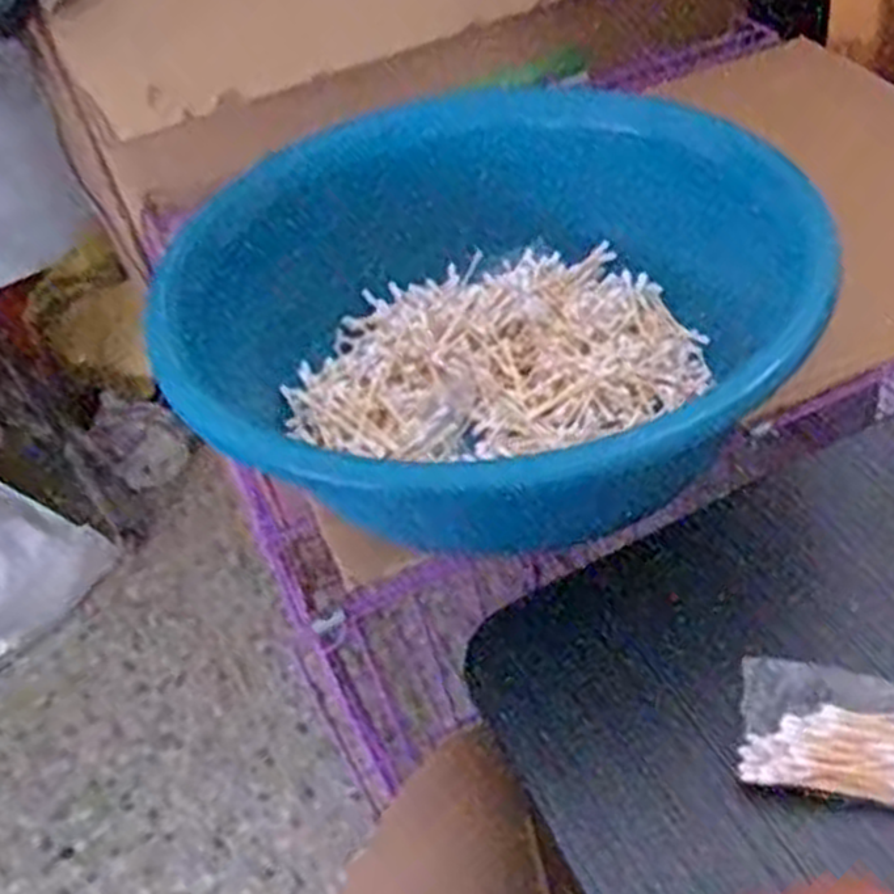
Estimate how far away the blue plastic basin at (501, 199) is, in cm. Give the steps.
Edges: (142, 315), (833, 311)
True size ≈ 43.8 cm
Size in the image = √((833 − 142)² + (315 − 311)²) = 691 px
Focal length ≈ 1050 px
Distance from the camera = focal length × true size / size in the image = 1050 × 43.8 / 691 = 66.6 cm
